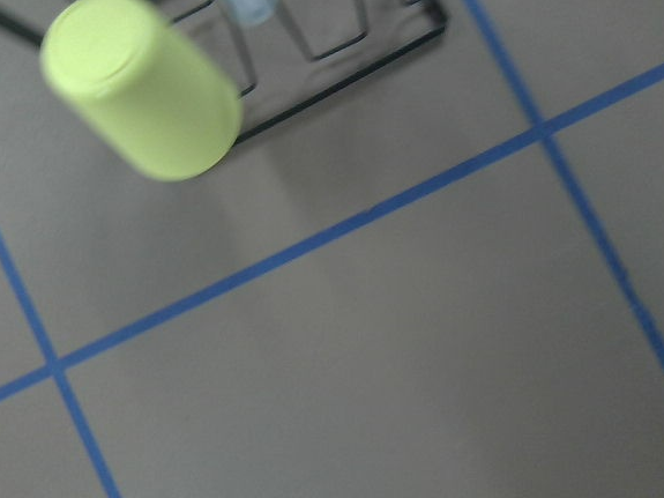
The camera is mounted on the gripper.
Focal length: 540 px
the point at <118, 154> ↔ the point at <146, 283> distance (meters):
0.101
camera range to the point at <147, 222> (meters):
0.405
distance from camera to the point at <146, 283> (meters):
0.406
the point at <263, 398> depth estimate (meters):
0.398
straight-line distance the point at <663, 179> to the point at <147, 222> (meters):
0.371
